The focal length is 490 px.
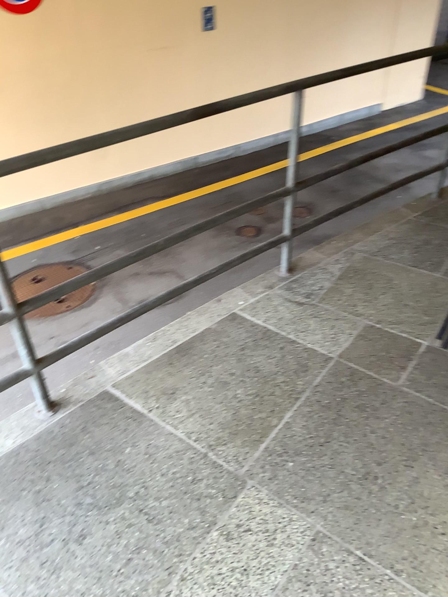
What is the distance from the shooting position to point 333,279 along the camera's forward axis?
8.25 ft

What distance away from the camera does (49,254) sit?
4.29 metres

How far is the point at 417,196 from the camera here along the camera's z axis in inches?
120

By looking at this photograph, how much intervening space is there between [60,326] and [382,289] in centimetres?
231

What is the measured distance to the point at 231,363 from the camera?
2.04 metres

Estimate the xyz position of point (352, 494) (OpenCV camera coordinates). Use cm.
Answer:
(41, 64, 155)

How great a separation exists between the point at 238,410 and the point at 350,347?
58 centimetres

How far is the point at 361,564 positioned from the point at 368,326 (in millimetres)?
1062

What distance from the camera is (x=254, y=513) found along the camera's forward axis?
1509 millimetres

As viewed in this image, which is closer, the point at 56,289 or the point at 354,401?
the point at 56,289

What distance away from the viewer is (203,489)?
158 cm

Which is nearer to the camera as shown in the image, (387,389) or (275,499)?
(275,499)

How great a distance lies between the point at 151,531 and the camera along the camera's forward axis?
147 cm

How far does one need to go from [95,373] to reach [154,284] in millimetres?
2038

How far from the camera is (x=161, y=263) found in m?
4.30

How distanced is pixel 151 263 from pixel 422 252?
2392 mm

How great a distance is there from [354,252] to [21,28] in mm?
3572

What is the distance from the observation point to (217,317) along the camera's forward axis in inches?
90.6

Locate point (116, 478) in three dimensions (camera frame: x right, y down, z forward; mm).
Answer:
(-349, 610, 1619)

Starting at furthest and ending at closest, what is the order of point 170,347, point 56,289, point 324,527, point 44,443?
1. point 170,347
2. point 44,443
3. point 56,289
4. point 324,527

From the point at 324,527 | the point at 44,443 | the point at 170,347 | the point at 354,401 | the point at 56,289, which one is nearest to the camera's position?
the point at 324,527

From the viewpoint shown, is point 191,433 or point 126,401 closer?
point 191,433

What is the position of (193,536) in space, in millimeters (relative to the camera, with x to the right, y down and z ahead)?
(-86, 720, 1454)
